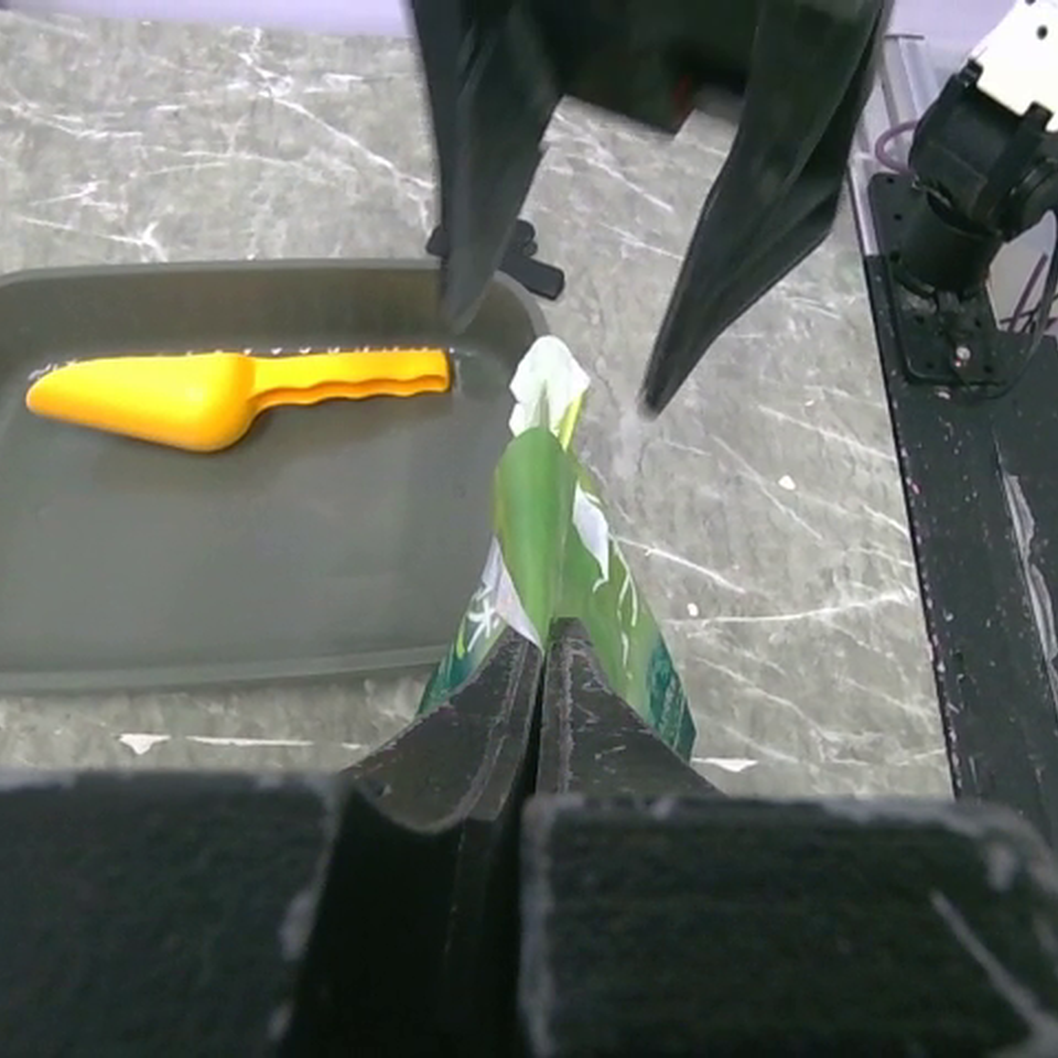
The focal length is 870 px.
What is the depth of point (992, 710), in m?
0.465
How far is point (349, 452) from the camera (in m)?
0.519
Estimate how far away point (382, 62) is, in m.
0.705
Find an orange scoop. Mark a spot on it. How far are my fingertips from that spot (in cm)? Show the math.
Where the fingertips would meet: pixel (553, 637), depth ≈ 14.9 cm
Orange scoop: pixel (217, 397), depth ≈ 47.6 cm
Forward = object depth − fingertip depth = 47.6 − 14.9 = 32.7 cm
Right of the fingertips ≈ -20.0 cm
Down from the fingertips ≈ -9.3 cm
Straight-line distance = √(forward² + right² + down²) = √(32.7² + (-20.0)² + (-9.3)²) = 39.4 cm
